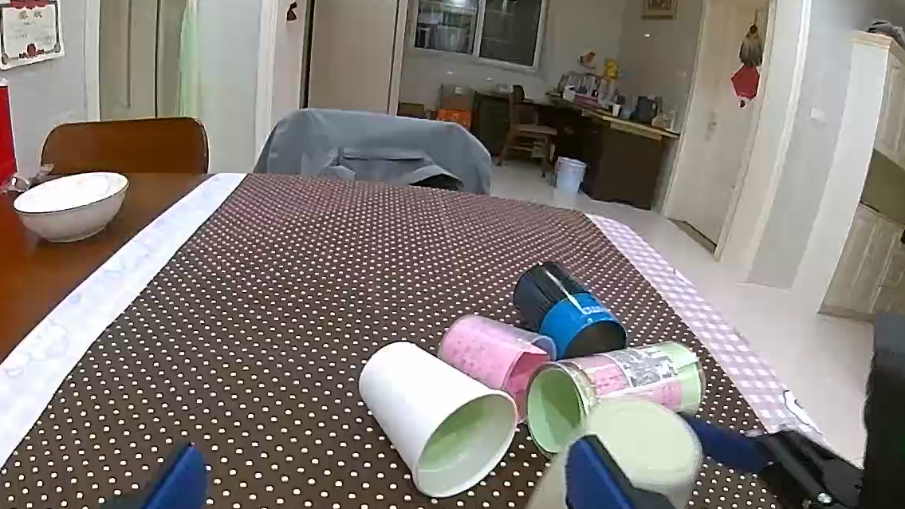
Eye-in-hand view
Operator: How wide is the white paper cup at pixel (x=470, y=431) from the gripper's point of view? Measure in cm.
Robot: 6.1 cm
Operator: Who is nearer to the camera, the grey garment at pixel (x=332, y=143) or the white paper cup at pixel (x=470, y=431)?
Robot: The white paper cup
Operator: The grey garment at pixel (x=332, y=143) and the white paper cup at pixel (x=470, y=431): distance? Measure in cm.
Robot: 86.2 cm
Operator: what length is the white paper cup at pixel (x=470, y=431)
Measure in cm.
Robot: 10.0 cm
